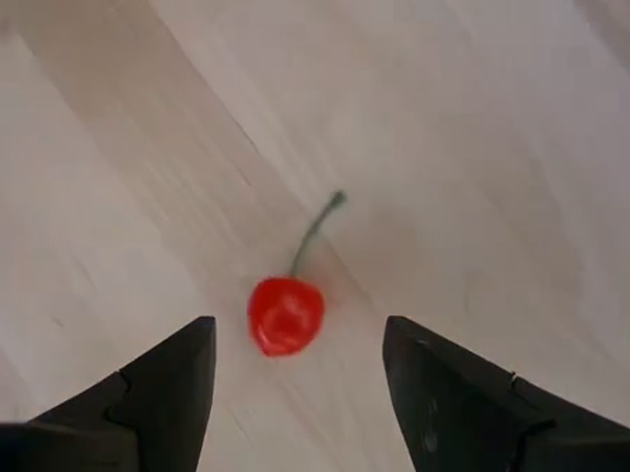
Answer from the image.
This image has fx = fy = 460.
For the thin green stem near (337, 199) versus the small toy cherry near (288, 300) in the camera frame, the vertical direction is up.
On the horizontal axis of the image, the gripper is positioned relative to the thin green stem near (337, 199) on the left.
